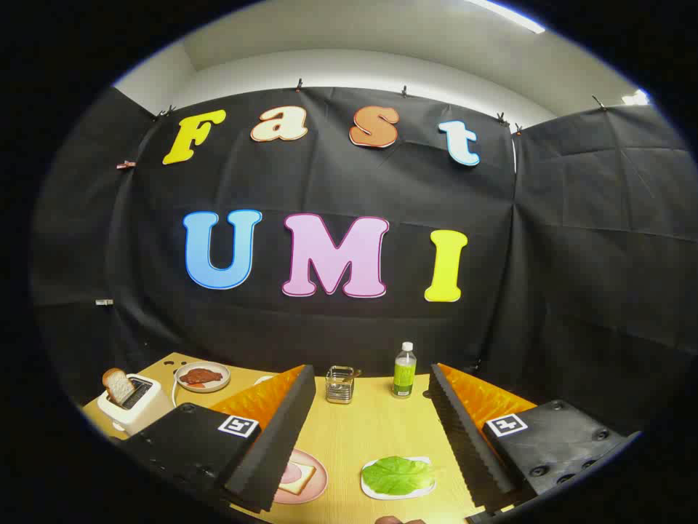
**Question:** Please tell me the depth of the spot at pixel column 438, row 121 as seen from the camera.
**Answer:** Maybe 89.7cm.

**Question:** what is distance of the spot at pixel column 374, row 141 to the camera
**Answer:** Approximately 85.8cm.

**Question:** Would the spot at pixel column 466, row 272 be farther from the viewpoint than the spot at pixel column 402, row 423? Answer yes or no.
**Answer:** Yes

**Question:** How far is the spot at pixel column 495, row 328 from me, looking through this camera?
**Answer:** 88.5cm.

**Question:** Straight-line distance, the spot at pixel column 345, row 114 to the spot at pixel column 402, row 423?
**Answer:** That's roughly 127.7cm.

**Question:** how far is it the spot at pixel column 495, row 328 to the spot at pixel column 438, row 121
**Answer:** 115.1cm

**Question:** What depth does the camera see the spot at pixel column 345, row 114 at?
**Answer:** Estimated at 84.7cm.

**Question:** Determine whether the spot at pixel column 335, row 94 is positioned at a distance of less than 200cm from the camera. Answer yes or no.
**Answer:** Yes

